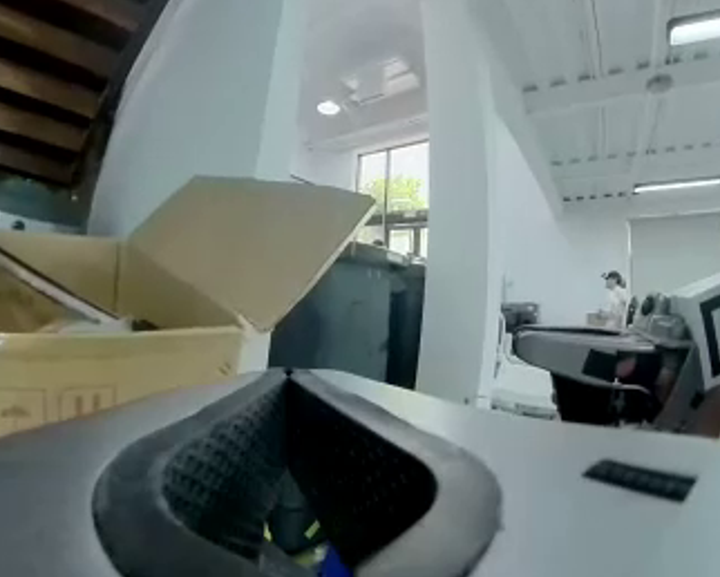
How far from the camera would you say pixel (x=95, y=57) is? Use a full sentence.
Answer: The estimated depth of pixel (x=95, y=57) from the camera is 103.0 centimeters.
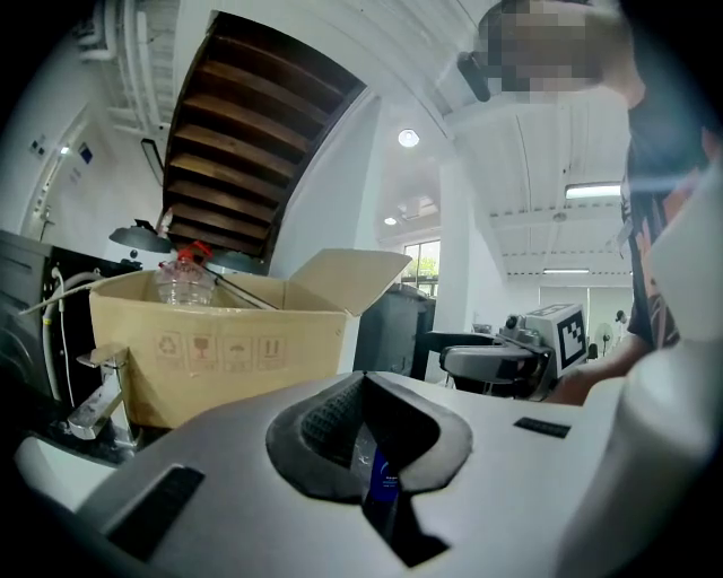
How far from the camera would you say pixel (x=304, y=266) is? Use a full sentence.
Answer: The estimated depth of pixel (x=304, y=266) from the camera is 82.7 centimeters.
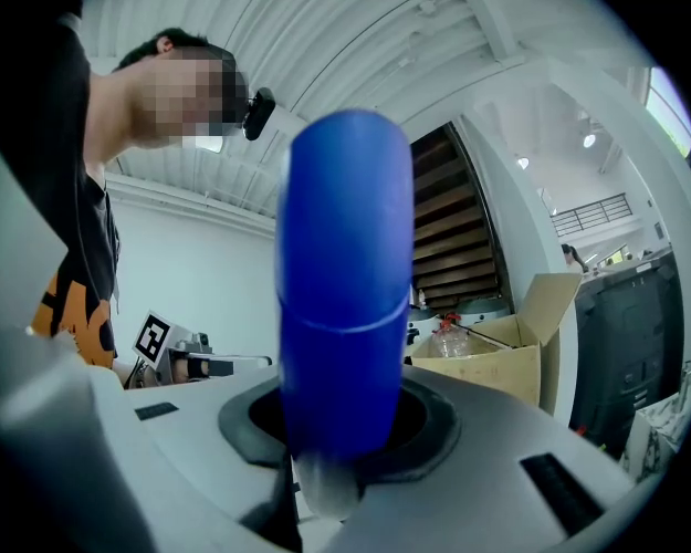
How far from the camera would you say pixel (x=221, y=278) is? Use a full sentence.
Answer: The estimated depth of pixel (x=221, y=278) from the camera is 197.3 centimeters.
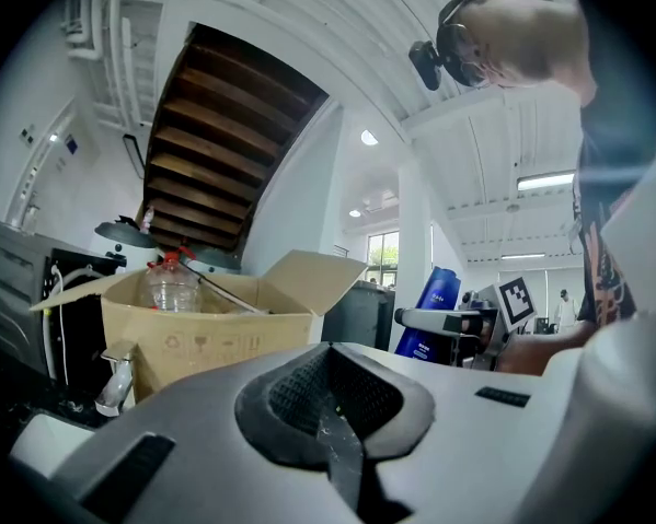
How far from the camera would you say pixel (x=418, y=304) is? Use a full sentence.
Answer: The estimated depth of pixel (x=418, y=304) from the camera is 21.7 centimeters.
